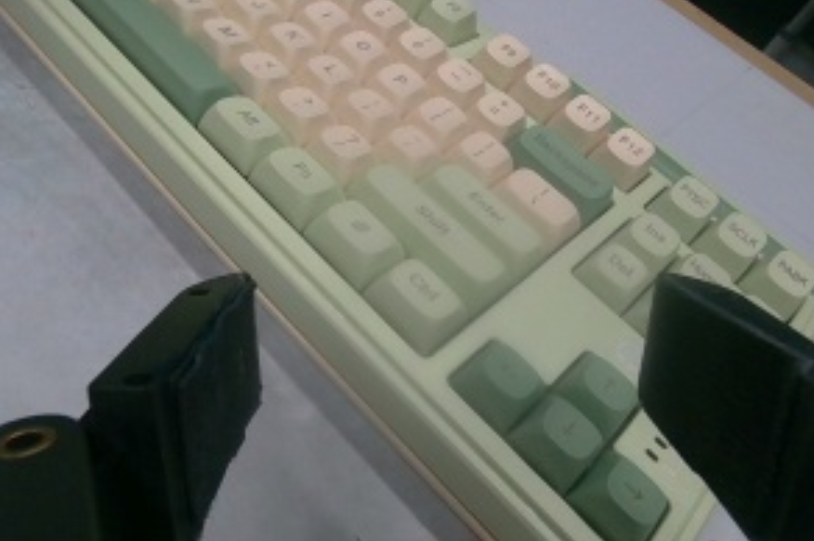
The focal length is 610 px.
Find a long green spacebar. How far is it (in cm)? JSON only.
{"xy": [163, 51], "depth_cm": 17.7}
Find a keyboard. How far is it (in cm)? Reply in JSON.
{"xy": [455, 218], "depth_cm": 17.4}
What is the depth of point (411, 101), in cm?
19.7
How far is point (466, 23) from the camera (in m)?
0.227
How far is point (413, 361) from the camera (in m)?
0.148
